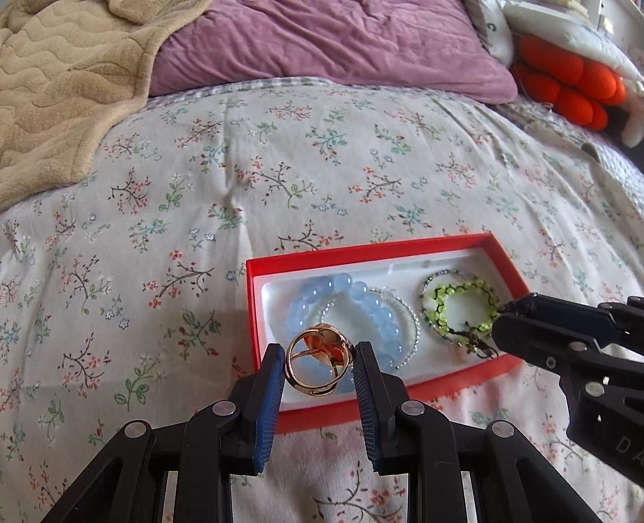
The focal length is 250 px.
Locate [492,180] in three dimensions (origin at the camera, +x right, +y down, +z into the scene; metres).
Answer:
(0.216, -0.114, 0.319)

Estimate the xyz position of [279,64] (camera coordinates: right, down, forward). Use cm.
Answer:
(-7.7, -37.3, 43.6)

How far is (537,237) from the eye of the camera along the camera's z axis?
269mm

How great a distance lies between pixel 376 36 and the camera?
43.7 centimetres

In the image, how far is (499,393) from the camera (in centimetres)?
17.4

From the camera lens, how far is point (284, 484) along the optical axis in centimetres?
13.8

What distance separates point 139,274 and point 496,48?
85.3 centimetres

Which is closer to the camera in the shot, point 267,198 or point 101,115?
point 267,198

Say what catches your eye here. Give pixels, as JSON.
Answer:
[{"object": "gold ring", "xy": [316, 368]}]

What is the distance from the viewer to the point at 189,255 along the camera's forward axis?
0.230m

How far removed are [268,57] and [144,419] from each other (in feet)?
1.816

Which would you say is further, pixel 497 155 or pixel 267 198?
pixel 497 155

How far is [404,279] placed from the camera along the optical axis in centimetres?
19.2

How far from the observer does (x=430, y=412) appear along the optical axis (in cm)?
7.4

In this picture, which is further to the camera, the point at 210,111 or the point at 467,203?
the point at 210,111

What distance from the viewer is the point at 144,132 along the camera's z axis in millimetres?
308

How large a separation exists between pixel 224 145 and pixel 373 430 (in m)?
0.312

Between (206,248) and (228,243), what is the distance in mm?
20
